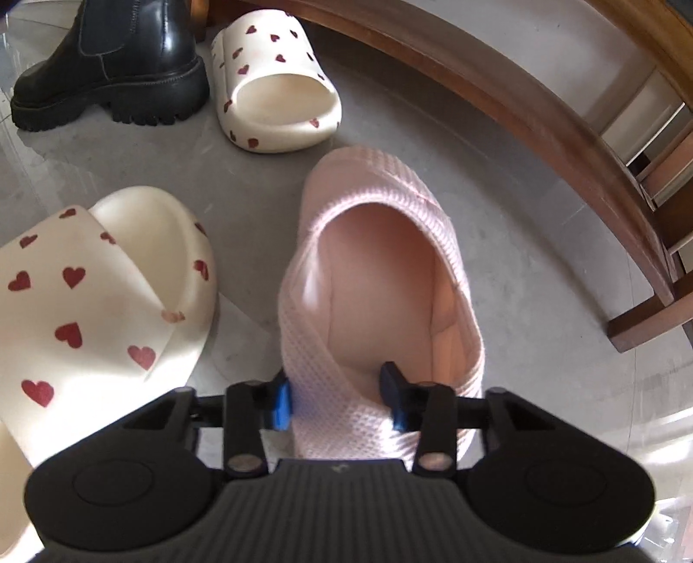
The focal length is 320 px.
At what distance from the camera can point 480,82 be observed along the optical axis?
8.12 inches

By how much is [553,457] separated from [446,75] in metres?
0.262

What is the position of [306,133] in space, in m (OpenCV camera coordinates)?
(-0.032, -0.124, 0.223)

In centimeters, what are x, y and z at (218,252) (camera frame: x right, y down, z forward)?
(-7.6, -2.6, 17.7)

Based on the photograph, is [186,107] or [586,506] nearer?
[586,506]

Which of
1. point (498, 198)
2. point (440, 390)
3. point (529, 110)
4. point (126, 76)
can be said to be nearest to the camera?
point (440, 390)

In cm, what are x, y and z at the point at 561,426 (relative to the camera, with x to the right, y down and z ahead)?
(5.2, 3.2, 6.3)

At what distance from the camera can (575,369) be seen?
0.231m

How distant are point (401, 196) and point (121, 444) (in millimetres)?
138

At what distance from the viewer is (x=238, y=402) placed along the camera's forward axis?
0.266ft

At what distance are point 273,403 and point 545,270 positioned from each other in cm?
28.0

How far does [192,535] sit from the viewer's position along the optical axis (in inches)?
1.40

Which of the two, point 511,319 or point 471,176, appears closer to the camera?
point 511,319

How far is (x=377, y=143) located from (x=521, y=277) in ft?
0.568

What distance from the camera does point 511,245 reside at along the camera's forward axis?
26.6 centimetres

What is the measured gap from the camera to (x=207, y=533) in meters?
0.037

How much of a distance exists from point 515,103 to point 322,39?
1.017ft

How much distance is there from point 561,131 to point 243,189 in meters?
0.283

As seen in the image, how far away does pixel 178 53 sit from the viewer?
0.608 feet

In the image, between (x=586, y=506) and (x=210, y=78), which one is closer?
(x=586, y=506)

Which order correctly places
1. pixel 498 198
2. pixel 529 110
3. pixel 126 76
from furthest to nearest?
pixel 498 198
pixel 529 110
pixel 126 76

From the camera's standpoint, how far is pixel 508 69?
0.276 meters

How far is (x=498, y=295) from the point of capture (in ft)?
0.763
